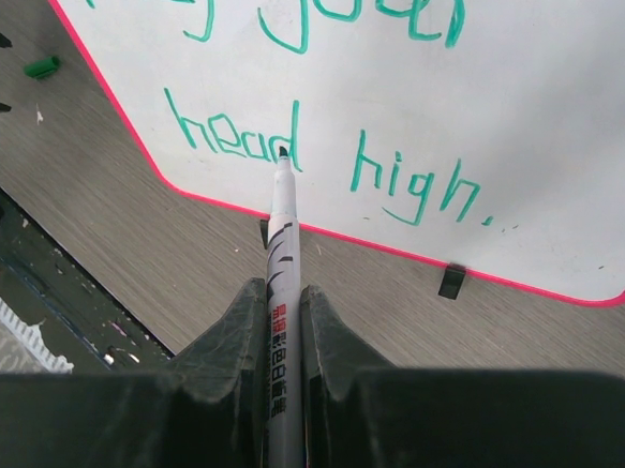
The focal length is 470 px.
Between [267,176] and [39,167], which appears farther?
[39,167]

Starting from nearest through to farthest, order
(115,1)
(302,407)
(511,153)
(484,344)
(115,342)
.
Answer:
(302,407)
(511,153)
(115,1)
(484,344)
(115,342)

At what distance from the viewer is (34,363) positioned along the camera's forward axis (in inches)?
19.97

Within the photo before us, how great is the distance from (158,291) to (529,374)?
0.44 metres

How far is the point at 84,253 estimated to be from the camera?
47.2 centimetres

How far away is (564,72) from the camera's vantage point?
0.18 m

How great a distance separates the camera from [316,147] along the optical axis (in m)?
0.28

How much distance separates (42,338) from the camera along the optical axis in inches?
19.61

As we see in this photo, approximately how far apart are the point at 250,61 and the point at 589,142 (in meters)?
0.16

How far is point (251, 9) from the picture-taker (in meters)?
0.21

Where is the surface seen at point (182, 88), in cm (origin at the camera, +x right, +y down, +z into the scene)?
(-7.9, -8.9, 27.9)

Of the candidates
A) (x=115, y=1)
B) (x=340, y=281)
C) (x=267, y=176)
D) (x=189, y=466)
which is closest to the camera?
(x=189, y=466)

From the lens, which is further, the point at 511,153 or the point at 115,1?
the point at 115,1

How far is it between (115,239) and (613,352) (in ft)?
1.42

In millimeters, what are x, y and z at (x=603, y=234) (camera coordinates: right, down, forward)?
(145, 0, 235)

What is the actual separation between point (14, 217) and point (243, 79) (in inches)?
15.37

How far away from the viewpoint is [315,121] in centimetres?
25.8

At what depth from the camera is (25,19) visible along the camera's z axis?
0.47 meters

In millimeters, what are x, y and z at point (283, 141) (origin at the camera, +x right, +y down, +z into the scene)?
(-18, -56, 284)

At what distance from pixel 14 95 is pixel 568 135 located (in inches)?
20.77

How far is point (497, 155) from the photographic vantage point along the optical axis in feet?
0.74

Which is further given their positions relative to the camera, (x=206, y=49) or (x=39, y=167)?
(x=39, y=167)

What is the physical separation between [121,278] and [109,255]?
27mm
